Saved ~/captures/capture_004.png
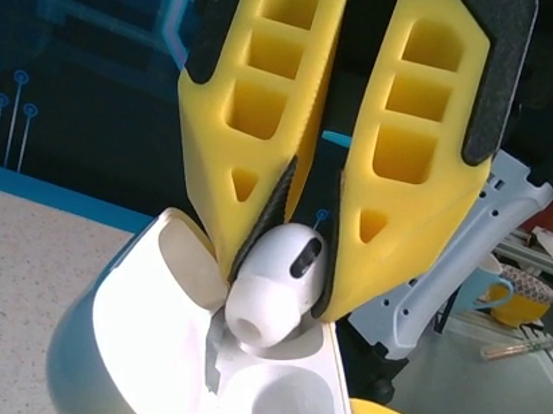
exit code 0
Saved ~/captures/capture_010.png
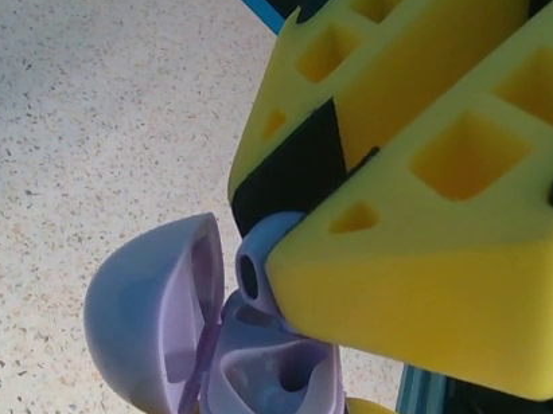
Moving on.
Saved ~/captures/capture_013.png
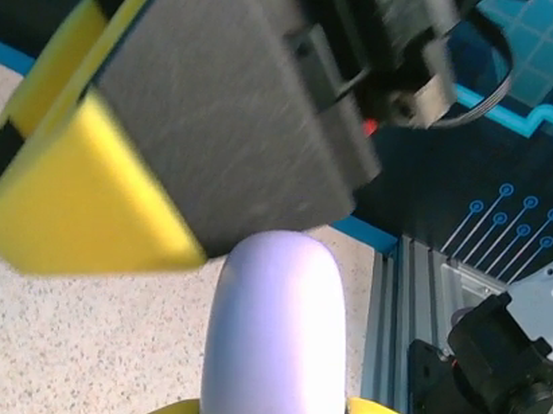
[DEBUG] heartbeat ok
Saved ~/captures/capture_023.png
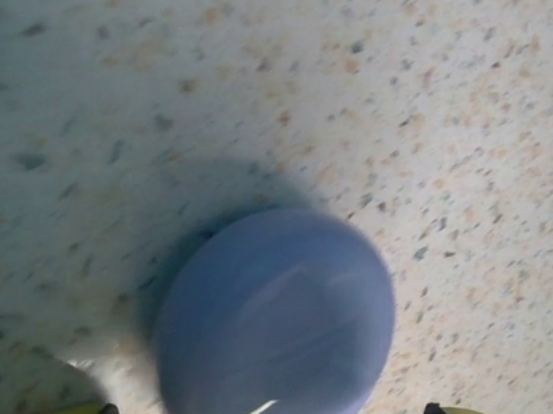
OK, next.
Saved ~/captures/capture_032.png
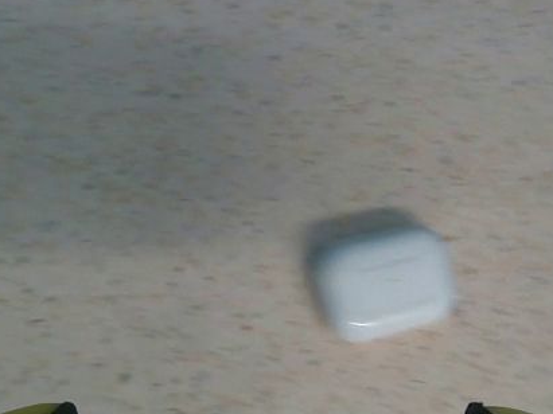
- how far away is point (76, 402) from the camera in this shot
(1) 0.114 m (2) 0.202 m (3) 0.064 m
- 2
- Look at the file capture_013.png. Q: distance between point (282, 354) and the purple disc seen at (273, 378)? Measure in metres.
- 0.003 m
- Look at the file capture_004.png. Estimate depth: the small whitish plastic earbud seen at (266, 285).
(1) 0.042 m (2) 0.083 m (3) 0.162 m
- 2
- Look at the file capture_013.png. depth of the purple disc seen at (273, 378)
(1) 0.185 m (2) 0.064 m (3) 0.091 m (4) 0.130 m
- 2
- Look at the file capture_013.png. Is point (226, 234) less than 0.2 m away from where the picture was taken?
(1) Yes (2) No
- 1
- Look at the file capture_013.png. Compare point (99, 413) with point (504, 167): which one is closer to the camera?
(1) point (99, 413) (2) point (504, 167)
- 1
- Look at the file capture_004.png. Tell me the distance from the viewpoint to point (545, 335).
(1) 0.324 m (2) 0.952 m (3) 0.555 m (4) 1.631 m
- 2
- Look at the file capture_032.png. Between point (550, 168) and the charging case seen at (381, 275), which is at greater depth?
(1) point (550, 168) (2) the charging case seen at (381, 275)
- 1
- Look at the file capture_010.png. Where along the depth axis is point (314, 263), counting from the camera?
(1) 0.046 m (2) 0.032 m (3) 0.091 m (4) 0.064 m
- 4
